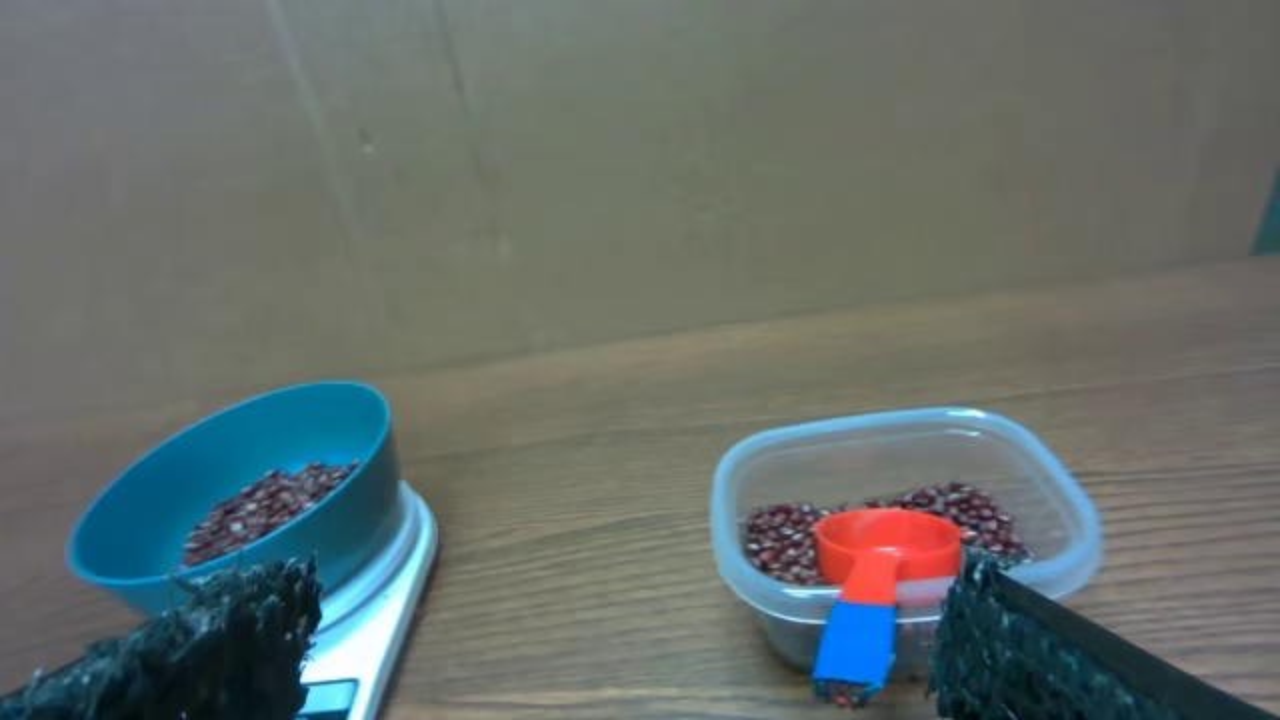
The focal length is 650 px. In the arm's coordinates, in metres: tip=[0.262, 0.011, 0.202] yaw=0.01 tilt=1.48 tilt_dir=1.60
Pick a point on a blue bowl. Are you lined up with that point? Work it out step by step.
Blue bowl: at (323, 421)
Spot straight below the gripper: below the picture
Gap right in the picture: about -0.240 m
Gap up in the picture: about 0.292 m
Picture right, in the arm's axes = (cos(yaw), sin(yaw)) = (cos(0.01), sin(0.01)) = (1.000, 0.010)
Picture up, in the arm's axes = (-sin(yaw), cos(yaw)) = (-0.010, 1.000)
Move = gap right * picture right + gap up * picture up = -0.240 * (1.000, 0.010) + 0.292 * (-0.010, 1.000) = (-0.243, 0.290) m
New position = tip + move = (0.262, 0.011) + (-0.243, 0.290) = (0.019, 0.301) m
Distance to move = sqrt((-0.243)^2 + 0.290^2) = 0.378 m
Lined up (within 0.02 m)? 0.378 >= 0.02, so no
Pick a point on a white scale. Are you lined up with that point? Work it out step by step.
White scale: at (371, 607)
Spot straight below the gripper: below the picture
Gap right in the picture: about -0.184 m
Gap up in the picture: about 0.178 m
Picture right, in the arm's axes = (cos(yaw), sin(yaw)) = (cos(0.01), sin(0.01)) = (1.000, 0.010)
Picture up, in the arm's axes = (-sin(yaw), cos(yaw)) = (-0.010, 1.000)
Move = gap right * picture right + gap up * picture up = -0.184 * (1.000, 0.010) + 0.178 * (-0.010, 1.000) = (-0.186, 0.176) m
New position = tip + move = (0.262, 0.011) + (-0.186, 0.176) = (0.076, 0.187) m
Distance to move = sqrt((-0.186)^2 + 0.176^2) = 0.256 m
Lined up (within 0.02 m)? 0.256 >= 0.02, so no
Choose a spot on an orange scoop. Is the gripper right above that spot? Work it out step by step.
Orange scoop: at (901, 533)
Spot straight below the gripper: below the picture
Gap right in the picture: about 0.097 m
Gap up in the picture: about 0.160 m
Picture right, in the arm's axes = (cos(yaw), sin(yaw)) = (cos(0.01), sin(0.01)) = (1.000, 0.010)
Picture up, in the arm's axes = (-sin(yaw), cos(yaw)) = (-0.010, 1.000)
Move = gap right * picture right + gap up * picture up = 0.097 * (1.000, 0.010) + 0.160 * (-0.010, 1.000) = (0.095, 0.161) m
New position = tip + move = (0.262, 0.011) + (0.095, 0.161) = (0.357, 0.172) m
Distance to move = sqrt(0.095^2 + 0.161^2) = 0.187 m
Lined up (within 0.02 m)? 0.187 >= 0.02, so no
